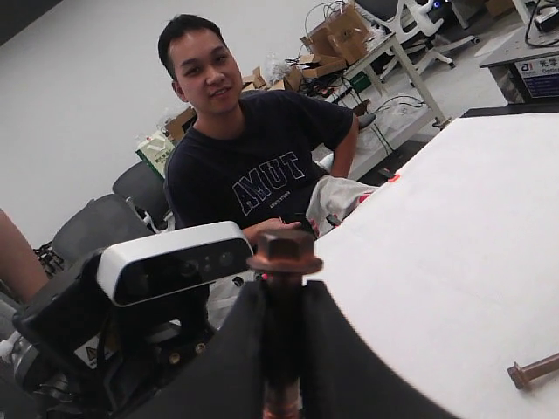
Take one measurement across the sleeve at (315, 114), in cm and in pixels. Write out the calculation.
True span ≈ 11.9 cm
Opposite edges: (308, 138), (320, 100)
Span in pixels = √((320 − 308)² + (138 − 100)²) = 40 px
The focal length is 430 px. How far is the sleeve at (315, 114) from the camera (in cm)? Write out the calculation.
Depth = focal length × true span / span in pixels = 430 × 11.9 / 40 = 127.9 cm
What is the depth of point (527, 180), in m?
0.502
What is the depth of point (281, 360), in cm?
10.1
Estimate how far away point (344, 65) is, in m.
2.149
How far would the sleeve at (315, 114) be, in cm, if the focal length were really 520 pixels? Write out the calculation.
Depth = focal length × true span / span in pixels = 520 × 11.9 / 40 = 154.7 cm
